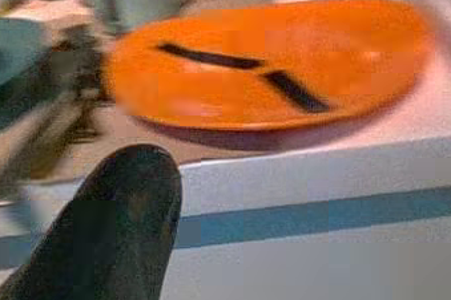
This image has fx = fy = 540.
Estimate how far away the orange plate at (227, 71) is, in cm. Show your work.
Physical span ≈ 21.2 cm
Opposite edges: (107, 84), (428, 51)
Span in the image = sqrt((428 - 107)^2 + (84 - 51)^2) = 323 px
Distance = focal length * physical span / span in the image = 540 * 21.2 / 323 = 35.4 cm
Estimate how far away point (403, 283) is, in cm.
35.2
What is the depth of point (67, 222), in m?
0.072
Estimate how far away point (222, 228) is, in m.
0.325
